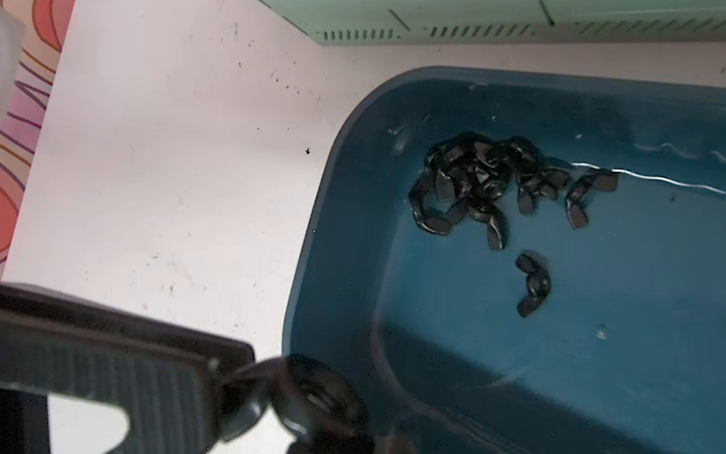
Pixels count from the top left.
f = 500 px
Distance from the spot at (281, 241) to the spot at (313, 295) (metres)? Roughly 0.100 metres.
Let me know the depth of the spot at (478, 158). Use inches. Close to 10.0 inches.
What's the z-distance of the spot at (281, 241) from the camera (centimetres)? That's 33.5 centimetres.
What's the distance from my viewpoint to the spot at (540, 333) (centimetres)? Approximately 23.7 centimetres.
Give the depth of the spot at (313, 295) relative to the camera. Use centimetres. The depth is 24.2 centimetres.
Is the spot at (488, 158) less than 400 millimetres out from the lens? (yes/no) yes
